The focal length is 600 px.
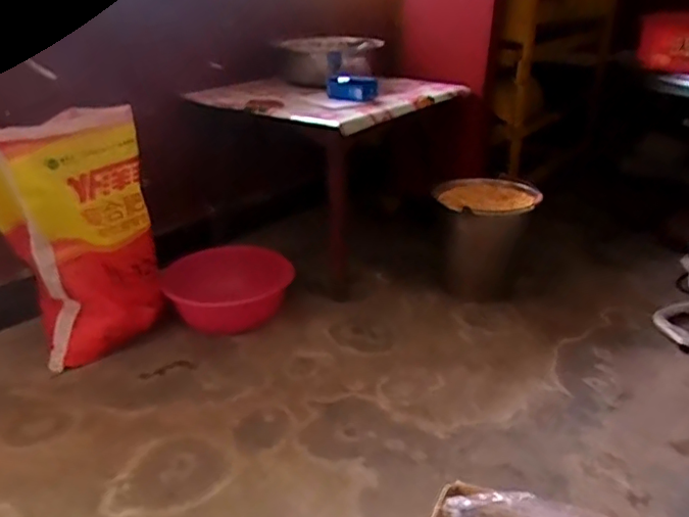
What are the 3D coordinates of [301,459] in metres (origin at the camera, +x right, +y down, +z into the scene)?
(-0.086, 0.406, 1.210)

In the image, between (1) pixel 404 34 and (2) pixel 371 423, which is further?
(1) pixel 404 34

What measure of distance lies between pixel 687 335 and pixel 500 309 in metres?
0.49

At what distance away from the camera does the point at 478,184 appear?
1939mm

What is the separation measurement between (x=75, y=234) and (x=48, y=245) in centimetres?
9.3

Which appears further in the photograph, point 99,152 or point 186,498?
point 99,152

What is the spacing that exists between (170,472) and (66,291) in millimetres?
585

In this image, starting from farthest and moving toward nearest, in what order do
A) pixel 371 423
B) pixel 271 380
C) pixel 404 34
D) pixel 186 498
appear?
pixel 404 34, pixel 271 380, pixel 371 423, pixel 186 498

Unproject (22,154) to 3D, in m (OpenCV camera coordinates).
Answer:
(-0.692, -0.223, 1.309)

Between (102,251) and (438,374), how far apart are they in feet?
2.89

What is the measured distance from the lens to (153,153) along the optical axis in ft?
6.71

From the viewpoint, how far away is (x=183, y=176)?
6.867 feet

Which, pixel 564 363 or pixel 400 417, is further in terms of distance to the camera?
pixel 564 363

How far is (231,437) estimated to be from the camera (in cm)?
127.6

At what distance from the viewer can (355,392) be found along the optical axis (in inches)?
54.36

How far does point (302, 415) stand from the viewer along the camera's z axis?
1326mm

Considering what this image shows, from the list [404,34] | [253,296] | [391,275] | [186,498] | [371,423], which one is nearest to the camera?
[186,498]

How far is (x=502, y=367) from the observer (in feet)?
5.14

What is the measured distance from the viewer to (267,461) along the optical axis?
1.21m

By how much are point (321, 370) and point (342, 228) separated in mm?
517

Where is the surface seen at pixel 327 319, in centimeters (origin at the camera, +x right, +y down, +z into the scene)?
(-4.8, 17.0, 166.7)

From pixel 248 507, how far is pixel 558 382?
804 mm

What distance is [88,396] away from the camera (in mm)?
1369
